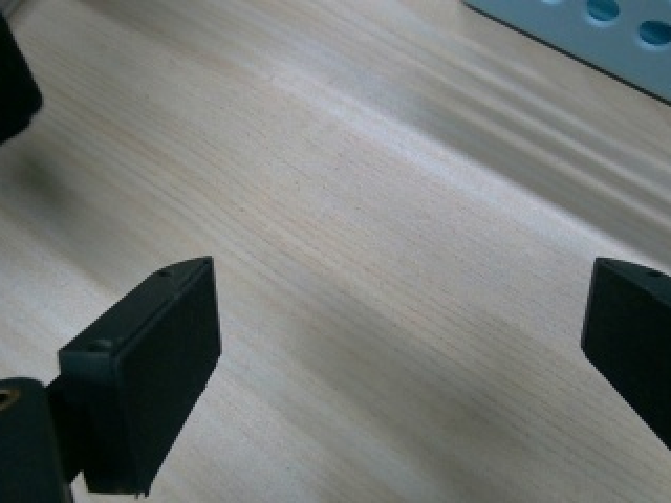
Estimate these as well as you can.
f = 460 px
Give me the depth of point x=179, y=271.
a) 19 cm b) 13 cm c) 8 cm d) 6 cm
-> c
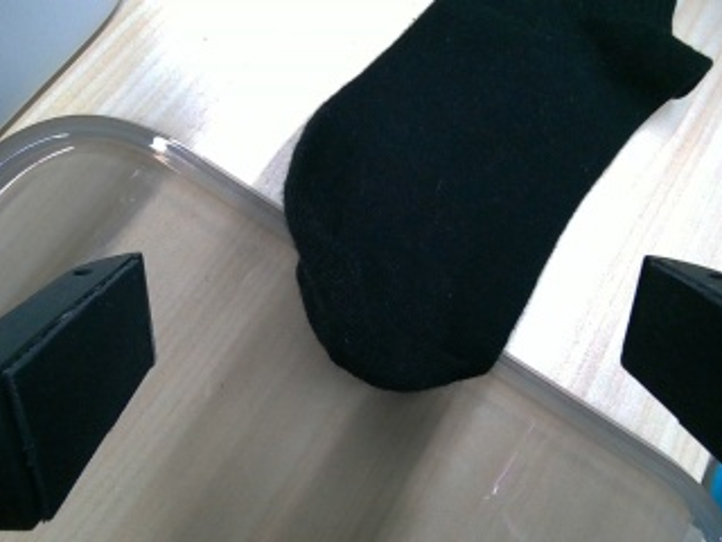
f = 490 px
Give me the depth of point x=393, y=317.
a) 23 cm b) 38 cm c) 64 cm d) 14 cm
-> d
